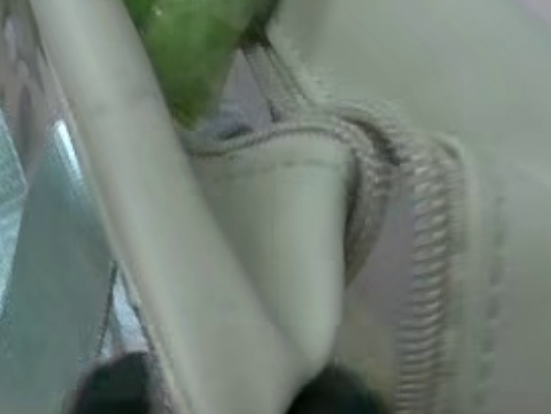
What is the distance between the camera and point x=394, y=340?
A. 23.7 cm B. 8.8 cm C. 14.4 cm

B

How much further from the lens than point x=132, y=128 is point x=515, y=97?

2.7 cm

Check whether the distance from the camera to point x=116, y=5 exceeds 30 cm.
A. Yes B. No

B

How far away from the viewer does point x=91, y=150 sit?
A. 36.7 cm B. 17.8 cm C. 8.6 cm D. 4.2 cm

C

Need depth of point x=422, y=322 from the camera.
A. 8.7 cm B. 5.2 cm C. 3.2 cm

A

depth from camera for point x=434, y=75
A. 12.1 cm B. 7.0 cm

A

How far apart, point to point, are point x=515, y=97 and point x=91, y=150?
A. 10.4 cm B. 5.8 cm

B

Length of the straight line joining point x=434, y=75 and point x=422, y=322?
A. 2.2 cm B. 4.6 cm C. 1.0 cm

B

